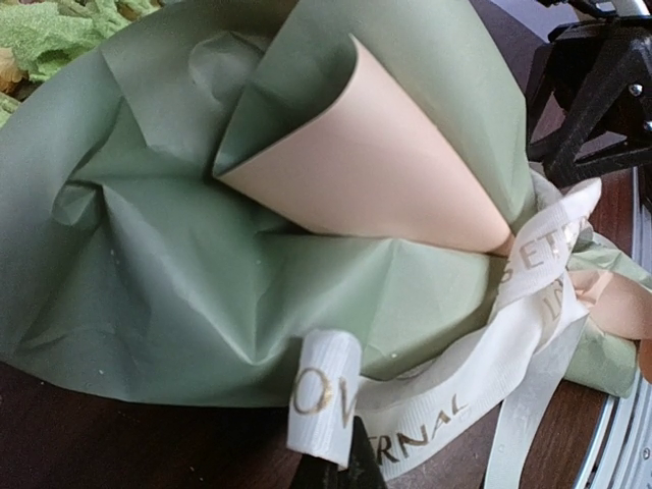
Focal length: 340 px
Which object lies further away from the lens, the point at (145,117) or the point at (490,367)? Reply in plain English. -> Probably the point at (490,367).
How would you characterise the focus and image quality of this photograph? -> Slightly soft and grainy.
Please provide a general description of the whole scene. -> A bundle wrapped in green and pale pink paper lies on a dark brown surface, tied with a white ribbon bearing gold lettering. Black mechanical parts are visible at the upper right, and crinkled light green material appears in the upper left corner.
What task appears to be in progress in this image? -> A gripper appears to be handling the loose end of a white ribbon tied around a wrapped bundle.
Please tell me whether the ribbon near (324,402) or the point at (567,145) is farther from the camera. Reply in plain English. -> It would be the point at (567,145).
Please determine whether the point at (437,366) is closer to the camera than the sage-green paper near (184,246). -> no
